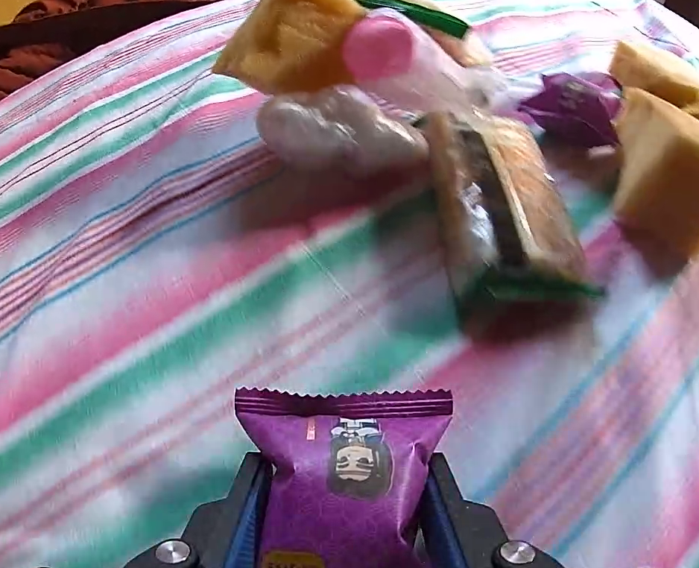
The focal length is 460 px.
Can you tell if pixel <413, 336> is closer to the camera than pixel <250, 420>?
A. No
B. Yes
A.
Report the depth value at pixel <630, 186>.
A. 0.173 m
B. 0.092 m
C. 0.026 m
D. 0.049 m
A.
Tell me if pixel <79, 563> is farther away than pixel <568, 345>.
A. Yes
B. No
B.
